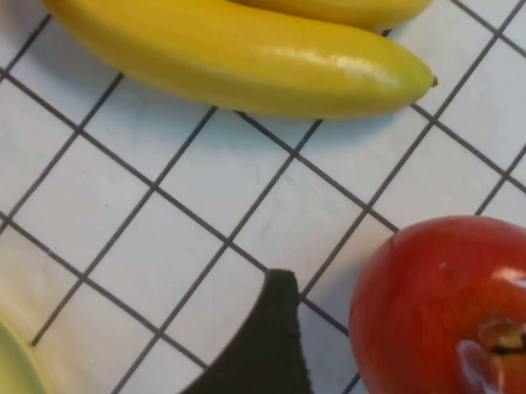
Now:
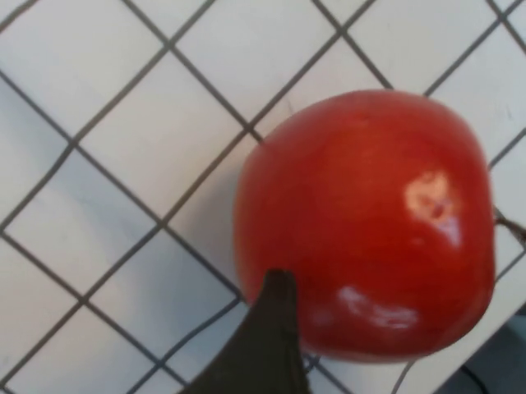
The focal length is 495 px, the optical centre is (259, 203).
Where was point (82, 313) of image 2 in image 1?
out of view
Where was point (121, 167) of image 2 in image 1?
out of view
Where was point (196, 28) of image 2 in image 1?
out of view
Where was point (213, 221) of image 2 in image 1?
out of view
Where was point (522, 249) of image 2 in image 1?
out of view
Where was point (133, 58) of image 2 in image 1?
out of view
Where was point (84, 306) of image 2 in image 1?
out of view
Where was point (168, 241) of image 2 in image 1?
out of view
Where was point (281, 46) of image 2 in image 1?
out of view
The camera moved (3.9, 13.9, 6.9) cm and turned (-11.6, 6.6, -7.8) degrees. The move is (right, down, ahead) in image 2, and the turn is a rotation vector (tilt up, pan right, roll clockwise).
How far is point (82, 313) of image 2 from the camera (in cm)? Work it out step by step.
Same point in image 1: out of view, so can't triangulate
Depth by eye ≈ 18.6 cm
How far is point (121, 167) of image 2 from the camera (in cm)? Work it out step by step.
Same point in image 1: out of view, so can't triangulate
Depth by eye ≈ 17.7 cm
